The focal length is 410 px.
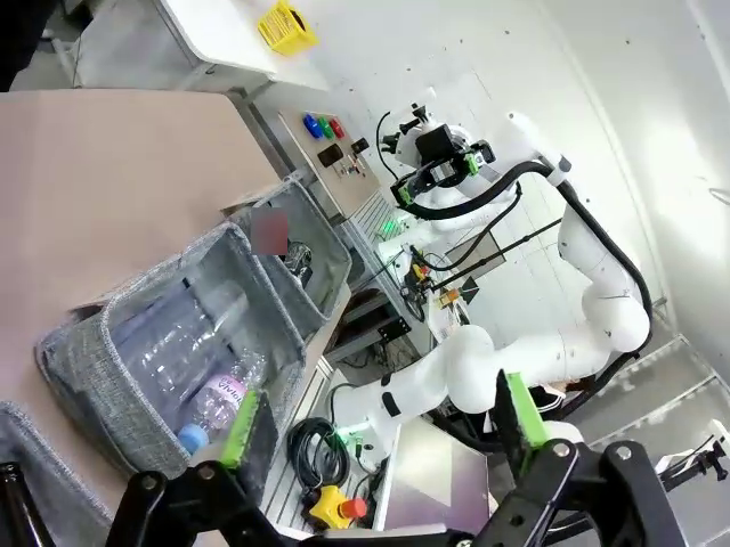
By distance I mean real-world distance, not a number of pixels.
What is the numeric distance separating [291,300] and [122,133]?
14.83 inches

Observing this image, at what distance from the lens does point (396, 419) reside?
0.88m

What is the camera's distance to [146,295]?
0.38 m

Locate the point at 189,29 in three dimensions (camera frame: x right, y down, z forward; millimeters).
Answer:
(-473, -678, 908)

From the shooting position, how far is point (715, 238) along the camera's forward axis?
6.665 ft

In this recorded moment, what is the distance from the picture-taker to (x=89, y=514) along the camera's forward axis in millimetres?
221

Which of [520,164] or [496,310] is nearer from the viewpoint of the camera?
[520,164]

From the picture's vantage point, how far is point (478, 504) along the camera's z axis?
1163 mm

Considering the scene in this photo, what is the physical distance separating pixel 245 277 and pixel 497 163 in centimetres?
44.3

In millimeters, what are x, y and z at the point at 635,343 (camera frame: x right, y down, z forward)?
(492, 116, 637)

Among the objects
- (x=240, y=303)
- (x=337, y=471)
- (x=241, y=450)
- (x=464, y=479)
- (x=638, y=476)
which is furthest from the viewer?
(x=464, y=479)

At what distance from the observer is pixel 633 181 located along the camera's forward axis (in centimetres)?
300.1

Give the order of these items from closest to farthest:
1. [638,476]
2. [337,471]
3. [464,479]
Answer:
1. [638,476]
2. [337,471]
3. [464,479]

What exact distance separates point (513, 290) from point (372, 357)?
1.49 metres

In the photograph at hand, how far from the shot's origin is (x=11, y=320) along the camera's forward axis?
27.9 cm

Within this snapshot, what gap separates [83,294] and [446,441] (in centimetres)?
112.6

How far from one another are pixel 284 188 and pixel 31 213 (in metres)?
0.49

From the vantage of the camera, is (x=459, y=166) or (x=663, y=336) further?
(x=663, y=336)

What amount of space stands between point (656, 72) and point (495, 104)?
4.791 feet

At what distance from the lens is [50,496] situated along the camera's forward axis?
219mm

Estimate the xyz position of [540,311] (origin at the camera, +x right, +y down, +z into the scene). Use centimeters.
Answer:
(154.0, 28.1, 342.7)

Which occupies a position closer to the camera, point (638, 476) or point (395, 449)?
point (638, 476)

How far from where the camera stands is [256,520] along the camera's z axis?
8.8 centimetres
